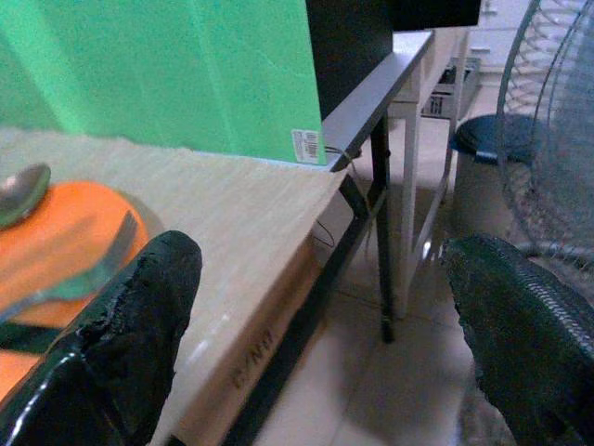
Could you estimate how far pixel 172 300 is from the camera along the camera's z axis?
8.0 cm

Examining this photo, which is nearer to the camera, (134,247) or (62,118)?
(134,247)

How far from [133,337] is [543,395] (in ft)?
0.231

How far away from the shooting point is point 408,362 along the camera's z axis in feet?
2.703

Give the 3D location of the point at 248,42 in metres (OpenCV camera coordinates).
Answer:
(-0.033, -0.121, 0.253)

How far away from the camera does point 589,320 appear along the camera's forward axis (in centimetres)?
6.1

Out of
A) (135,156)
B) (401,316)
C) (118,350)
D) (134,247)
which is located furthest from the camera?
(401,316)

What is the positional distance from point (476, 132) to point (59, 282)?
999 millimetres

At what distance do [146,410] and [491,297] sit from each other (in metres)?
0.071

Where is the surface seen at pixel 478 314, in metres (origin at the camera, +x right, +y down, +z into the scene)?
(0.040, 0.021, 0.083)

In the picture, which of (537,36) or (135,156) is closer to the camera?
(537,36)

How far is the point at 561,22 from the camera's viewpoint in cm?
26.7

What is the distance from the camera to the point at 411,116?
2.058 feet

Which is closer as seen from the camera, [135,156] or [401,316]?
[135,156]

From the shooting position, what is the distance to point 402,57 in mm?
464

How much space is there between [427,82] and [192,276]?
2.093 ft

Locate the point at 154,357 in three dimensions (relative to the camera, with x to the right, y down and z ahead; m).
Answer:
(-0.027, 0.026, 0.070)

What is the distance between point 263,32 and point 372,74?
0.217 metres

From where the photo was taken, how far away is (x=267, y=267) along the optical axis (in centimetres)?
22.2

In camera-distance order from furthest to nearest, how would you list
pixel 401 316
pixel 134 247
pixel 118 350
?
pixel 401 316 > pixel 134 247 > pixel 118 350

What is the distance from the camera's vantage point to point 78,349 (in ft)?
0.184

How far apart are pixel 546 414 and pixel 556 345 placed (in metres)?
0.013

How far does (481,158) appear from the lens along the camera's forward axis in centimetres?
90.3
